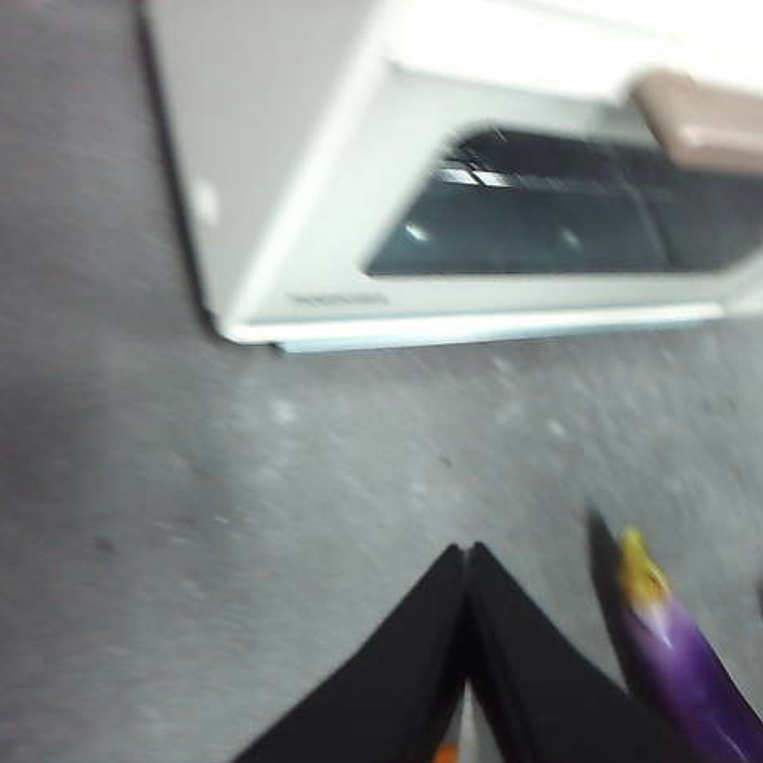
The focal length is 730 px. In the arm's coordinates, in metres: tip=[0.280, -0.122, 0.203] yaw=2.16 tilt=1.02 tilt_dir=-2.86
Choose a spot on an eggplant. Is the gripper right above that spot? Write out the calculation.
Eggplant: pixel (681, 660)
Where the gripper would land: (246, 727)
Gap right in the image ≈ 0.191 m
Gap up in the image ≈ 0.039 m
Image right, in the arm's axes = (cos(yaw), sin(yaw)) = (cos(2.16), sin(2.16)) = (-0.556, 0.831)
Image up, in the arm's axes = (-sin(yaw), cos(yaw)) = (-0.831, -0.556)
Move = gap right × image right + gap up × image up = 0.191 × (-0.556, 0.831) + 0.039 × (-0.831, -0.556) = (-0.139, 0.137) m
Goal = tip + move = (0.280, -0.122) + (-0.139, 0.137) = (0.141, 0.015) m
Length of the move = √((-0.139)² + 0.137²) = 0.195 m
Lined up (within 0.02 m)? 0.195 ≥ 0.02, so no
